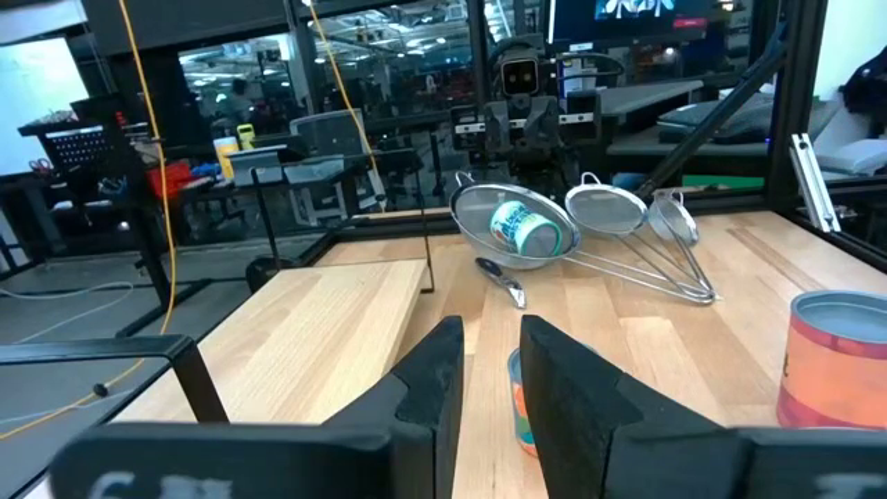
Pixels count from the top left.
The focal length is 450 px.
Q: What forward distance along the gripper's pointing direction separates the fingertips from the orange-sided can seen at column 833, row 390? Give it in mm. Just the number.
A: 125
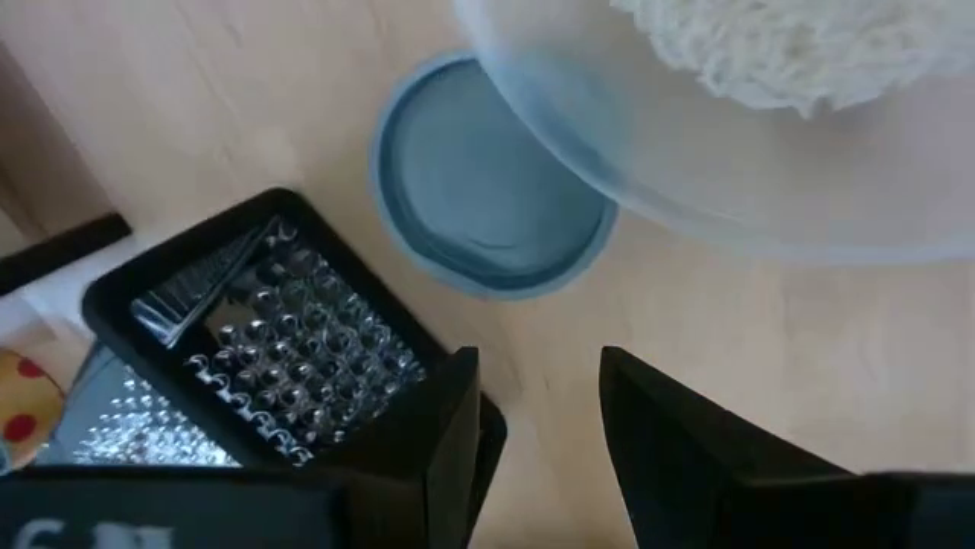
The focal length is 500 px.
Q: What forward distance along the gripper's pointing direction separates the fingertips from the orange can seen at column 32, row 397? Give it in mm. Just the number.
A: 129
